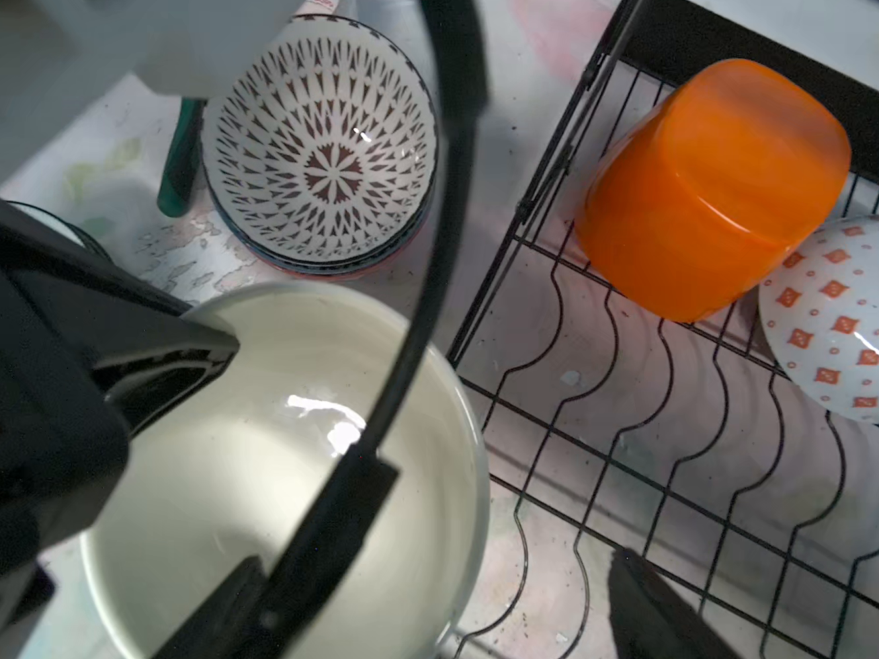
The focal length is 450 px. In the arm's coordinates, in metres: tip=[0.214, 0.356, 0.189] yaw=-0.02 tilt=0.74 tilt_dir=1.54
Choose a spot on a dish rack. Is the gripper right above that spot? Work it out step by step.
Dish rack: at (847, 542)
Going straight down, the gripper lands at: (426, 533)
Gap right in the picture: about 0.242 m
Gap up in the picture: about -0.022 m
Picture right, in the arm's axes = (cos(yaw), sin(yaw)) = (cos(-0.02), sin(-0.02)) = (1.000, -0.020)
Picture up, in the arm's axes = (-sin(yaw), cos(yaw)) = (0.020, 1.000)
Move = gap right * picture right + gap up * picture up = 0.242 * (1.000, -0.020) + (-0.022) * (0.020, 1.000) = (0.242, -0.027) m
Goal = tip + move = (0.214, 0.356) + (0.242, -0.027) = (0.456, 0.329) m
Distance to move = sqrt(0.242^2 + (-0.027)^2) = 0.244 m
Lined up (within 0.02 m)? 0.244 >= 0.02, so no
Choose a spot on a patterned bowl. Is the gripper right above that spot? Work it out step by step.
Patterned bowl: at (318, 138)
Going straight down, the gripper lands at: (426, 533)
Gap right in the picture: about -0.063 m
Gap up in the picture: about 0.190 m
Picture right, in the arm's axes = (cos(yaw), sin(yaw)) = (cos(-0.02), sin(-0.02)) = (1.000, -0.020)
Picture up, in the arm's axes = (-sin(yaw), cos(yaw)) = (0.020, 1.000)
Move = gap right * picture right + gap up * picture up = -0.063 * (1.000, -0.020) + 0.190 * (0.020, 1.000) = (-0.059, 0.191) m
Goal = tip + move = (0.214, 0.356) + (-0.059, 0.191) = (0.155, 0.547) m
Distance to move = sqrt((-0.059)^2 + 0.191^2) = 0.200 m
Lined up (within 0.02 m)? 0.200 >= 0.02, so no
